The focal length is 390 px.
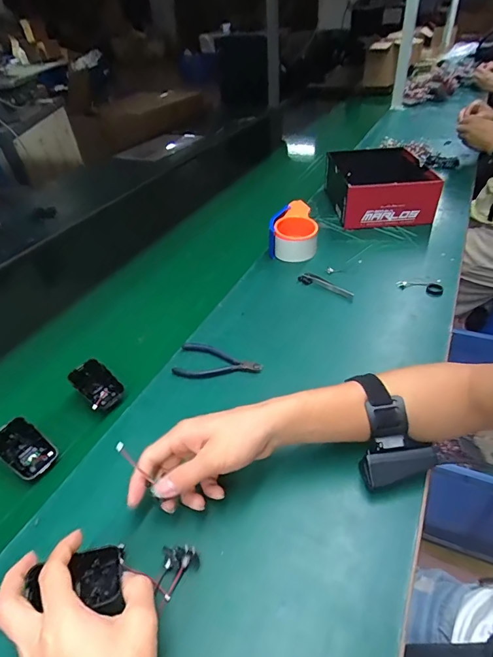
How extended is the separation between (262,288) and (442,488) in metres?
0.613

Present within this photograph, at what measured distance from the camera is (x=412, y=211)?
82.2 cm

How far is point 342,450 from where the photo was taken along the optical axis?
406 mm

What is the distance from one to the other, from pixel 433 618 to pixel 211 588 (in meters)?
0.261

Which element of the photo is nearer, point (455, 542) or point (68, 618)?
point (68, 618)

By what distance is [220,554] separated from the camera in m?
0.351

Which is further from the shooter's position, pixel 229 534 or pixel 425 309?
pixel 425 309

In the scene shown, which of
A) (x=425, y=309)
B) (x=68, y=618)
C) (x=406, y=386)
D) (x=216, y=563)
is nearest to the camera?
(x=68, y=618)

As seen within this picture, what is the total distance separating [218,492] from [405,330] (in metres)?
0.362

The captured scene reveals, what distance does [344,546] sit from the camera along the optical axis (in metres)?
0.350

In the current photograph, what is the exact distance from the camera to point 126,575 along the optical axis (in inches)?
12.05

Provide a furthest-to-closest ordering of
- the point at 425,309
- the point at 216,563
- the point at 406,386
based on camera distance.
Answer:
the point at 425,309 → the point at 406,386 → the point at 216,563

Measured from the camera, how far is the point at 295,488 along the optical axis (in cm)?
39.0

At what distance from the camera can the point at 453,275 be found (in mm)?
682

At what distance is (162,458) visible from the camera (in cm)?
36.0

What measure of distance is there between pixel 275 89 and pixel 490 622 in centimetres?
173.9

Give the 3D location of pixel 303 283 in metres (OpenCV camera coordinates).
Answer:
(0.097, -0.078, 0.667)

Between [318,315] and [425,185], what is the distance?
1.442 ft

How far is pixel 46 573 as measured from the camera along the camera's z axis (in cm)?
28.6

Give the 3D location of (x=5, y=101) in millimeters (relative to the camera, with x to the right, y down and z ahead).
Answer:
(-1117, -1053, 1796)

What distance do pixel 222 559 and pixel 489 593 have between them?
0.297 metres

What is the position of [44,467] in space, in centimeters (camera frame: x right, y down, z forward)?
(-22.3, 15.4, 42.7)

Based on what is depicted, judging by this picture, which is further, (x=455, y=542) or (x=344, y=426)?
(x=455, y=542)
